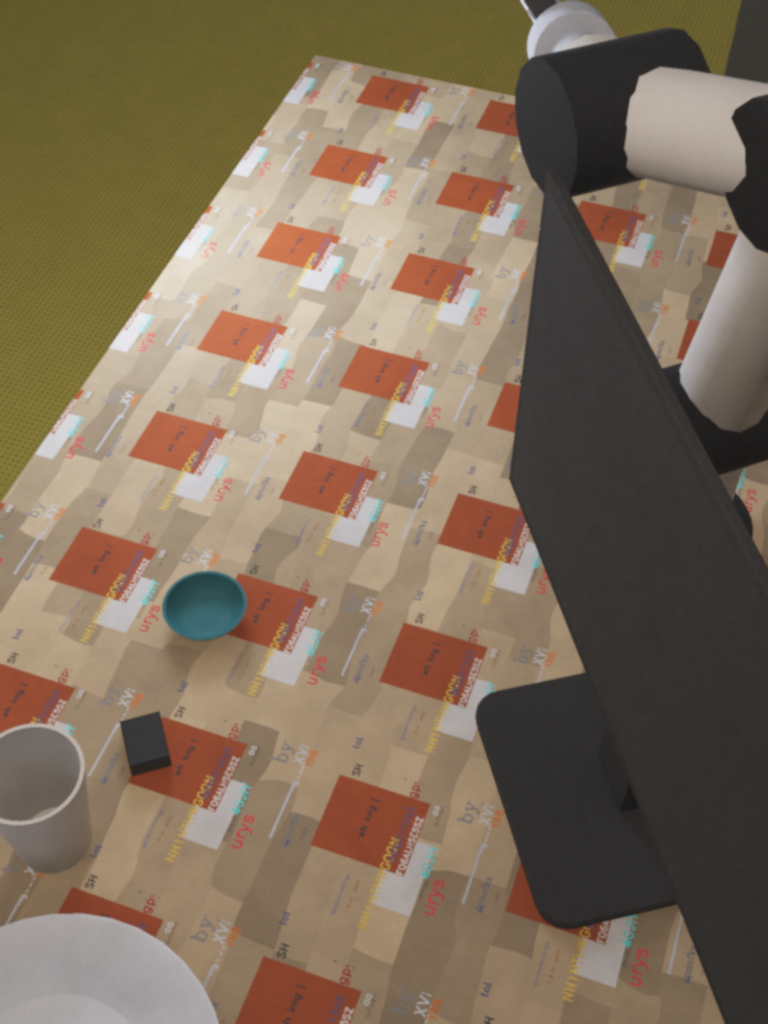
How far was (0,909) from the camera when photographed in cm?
105.1

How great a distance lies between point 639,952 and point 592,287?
1.695 feet

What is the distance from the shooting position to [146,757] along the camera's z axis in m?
1.118

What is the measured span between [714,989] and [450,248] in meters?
0.927

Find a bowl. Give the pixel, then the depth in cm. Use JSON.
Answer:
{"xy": [204, 605], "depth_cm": 123.4}

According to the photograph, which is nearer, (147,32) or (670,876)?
(670,876)

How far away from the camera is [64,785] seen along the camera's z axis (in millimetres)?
1079

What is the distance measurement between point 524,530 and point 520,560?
37 millimetres

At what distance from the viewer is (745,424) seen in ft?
3.604

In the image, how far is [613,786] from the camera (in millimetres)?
1100

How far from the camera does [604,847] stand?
1.077m

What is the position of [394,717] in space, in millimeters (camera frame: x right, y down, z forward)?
(9, 181, 1164)

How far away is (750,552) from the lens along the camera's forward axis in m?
0.735

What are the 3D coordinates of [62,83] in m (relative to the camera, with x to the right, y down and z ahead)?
(-0.732, -0.976, 3.016)

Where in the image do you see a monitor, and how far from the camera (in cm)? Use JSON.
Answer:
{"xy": [638, 639], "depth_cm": 93.9}

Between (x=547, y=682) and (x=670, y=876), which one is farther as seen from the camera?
(x=547, y=682)

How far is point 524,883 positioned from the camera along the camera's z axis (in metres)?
1.068

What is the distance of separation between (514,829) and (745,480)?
0.466 meters

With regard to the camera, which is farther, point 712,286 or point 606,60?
point 712,286
